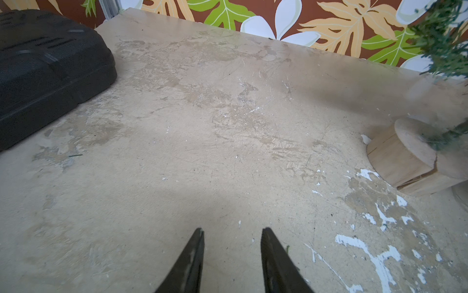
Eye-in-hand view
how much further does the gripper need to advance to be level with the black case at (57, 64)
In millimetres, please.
143 mm.

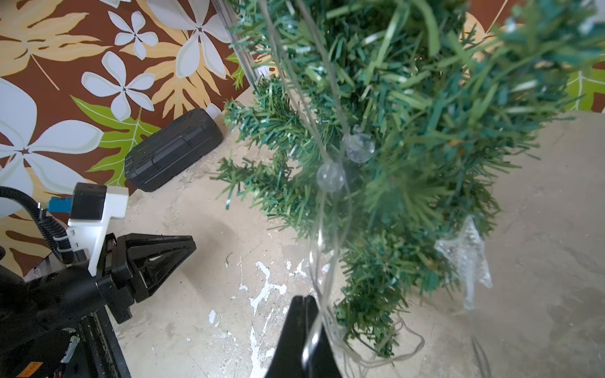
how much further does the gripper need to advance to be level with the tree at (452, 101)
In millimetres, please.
17 mm.

